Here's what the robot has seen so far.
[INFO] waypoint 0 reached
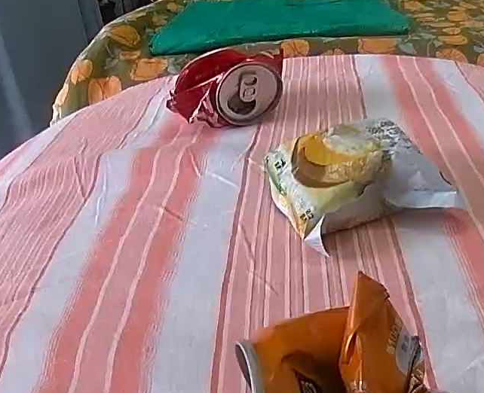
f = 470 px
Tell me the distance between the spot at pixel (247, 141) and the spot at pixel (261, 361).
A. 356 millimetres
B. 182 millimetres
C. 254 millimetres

C.

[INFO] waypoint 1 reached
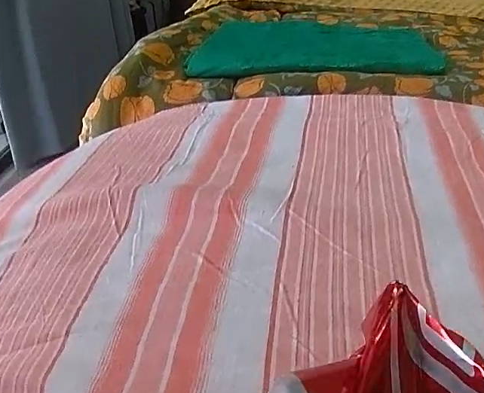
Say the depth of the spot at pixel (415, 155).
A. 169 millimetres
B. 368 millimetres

B.

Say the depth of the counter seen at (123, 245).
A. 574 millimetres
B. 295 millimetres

B.

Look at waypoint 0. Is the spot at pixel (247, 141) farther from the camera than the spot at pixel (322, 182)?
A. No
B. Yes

B.

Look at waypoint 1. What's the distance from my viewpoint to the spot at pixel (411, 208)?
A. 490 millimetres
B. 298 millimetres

B.

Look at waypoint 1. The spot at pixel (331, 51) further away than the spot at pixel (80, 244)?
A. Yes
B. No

A.

